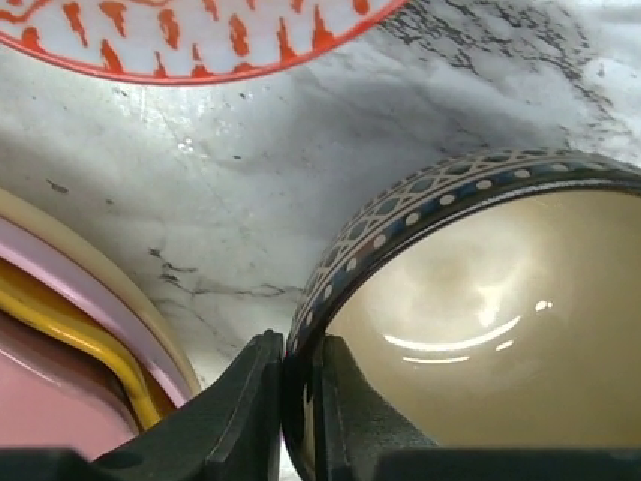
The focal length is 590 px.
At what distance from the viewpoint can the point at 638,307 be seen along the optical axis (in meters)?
0.17

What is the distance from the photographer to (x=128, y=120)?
0.16m

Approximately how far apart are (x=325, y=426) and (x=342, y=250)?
52mm

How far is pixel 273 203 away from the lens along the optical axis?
0.577 feet

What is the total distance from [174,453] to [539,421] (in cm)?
14.3

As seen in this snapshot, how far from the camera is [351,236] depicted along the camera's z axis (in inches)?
5.28

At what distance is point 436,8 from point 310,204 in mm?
63

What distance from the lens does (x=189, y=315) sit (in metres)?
0.20

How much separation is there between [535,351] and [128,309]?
12.8cm

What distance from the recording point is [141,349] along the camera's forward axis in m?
0.14

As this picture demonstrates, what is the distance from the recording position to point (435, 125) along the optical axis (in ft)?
0.54

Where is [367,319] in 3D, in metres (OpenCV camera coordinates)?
(0.016, 0.026, 0.193)

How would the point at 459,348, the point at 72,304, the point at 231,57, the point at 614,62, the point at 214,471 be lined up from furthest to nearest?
the point at 459,348 → the point at 614,62 → the point at 72,304 → the point at 231,57 → the point at 214,471

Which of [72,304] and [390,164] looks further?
[390,164]

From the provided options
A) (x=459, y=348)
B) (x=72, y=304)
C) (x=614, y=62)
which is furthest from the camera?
(x=459, y=348)

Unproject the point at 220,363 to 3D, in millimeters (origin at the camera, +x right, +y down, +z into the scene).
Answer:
(-36, 44, 209)

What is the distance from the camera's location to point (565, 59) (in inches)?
6.18

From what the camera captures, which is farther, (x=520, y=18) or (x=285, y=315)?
(x=285, y=315)

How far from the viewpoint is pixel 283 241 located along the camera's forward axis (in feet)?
0.60

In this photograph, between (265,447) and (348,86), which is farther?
(348,86)

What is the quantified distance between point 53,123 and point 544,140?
0.449 ft

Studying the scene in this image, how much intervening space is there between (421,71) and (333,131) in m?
0.03

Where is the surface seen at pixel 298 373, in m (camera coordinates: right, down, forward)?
(-0.005, 0.029, 0.126)
